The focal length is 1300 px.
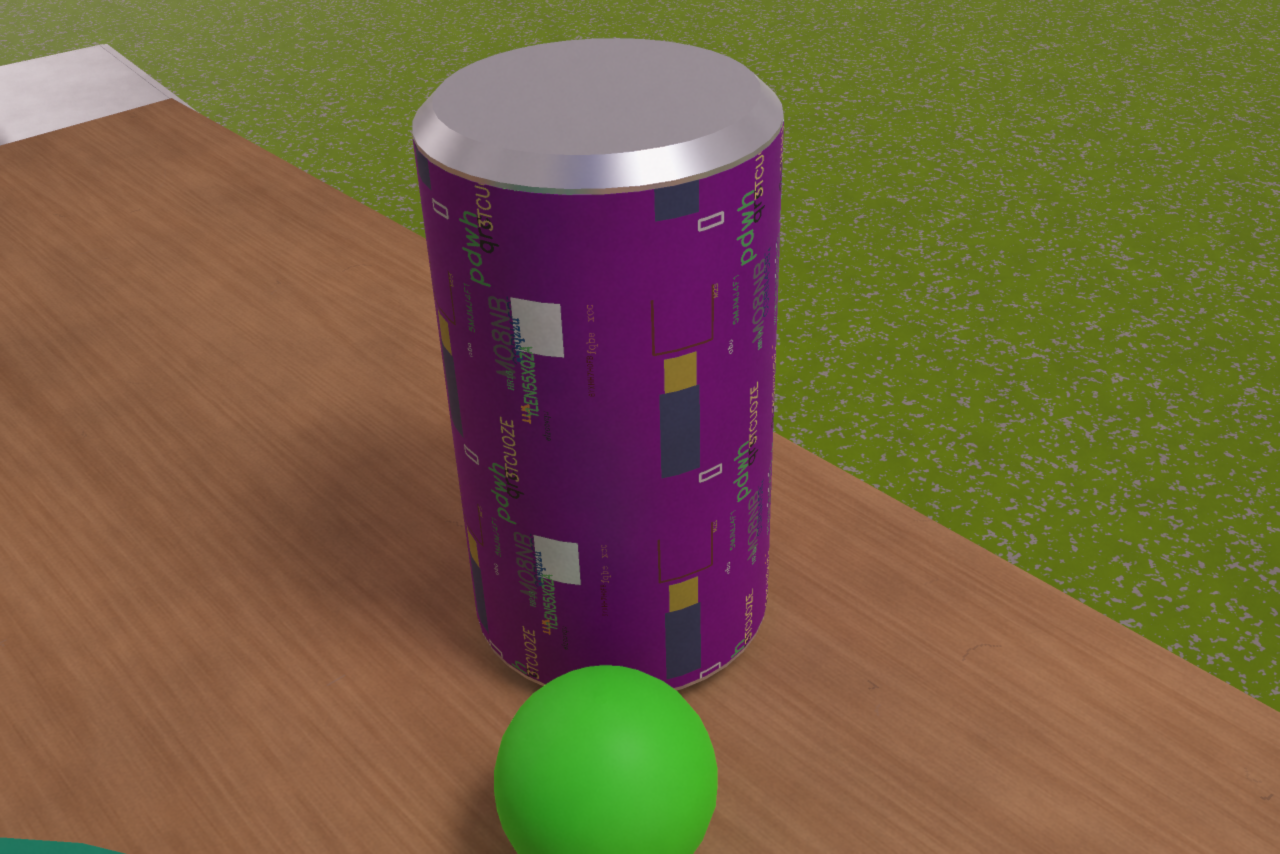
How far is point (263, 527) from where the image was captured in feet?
1.073

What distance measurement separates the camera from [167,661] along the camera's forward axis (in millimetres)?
288

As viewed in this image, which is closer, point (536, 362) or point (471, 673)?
point (536, 362)

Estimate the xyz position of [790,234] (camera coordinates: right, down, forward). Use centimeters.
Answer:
(26.8, -34.2, 231.3)

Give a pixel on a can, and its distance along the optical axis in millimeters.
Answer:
(609,347), 221 millimeters

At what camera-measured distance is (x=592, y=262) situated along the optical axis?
0.212 m

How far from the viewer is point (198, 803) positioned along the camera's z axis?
255 mm

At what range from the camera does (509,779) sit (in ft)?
0.724

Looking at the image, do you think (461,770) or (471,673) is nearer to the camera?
(461,770)

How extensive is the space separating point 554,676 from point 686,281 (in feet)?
0.313

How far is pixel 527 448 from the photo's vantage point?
0.779ft

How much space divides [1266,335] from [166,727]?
2.017 metres

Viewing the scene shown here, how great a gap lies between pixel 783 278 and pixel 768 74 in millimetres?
997

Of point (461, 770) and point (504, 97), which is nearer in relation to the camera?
point (504, 97)

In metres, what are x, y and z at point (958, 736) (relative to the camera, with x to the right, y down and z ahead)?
(0.065, 0.063, 0.264)

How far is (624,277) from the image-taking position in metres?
0.214

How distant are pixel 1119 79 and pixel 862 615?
291.9cm

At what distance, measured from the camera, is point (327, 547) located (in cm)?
32.0
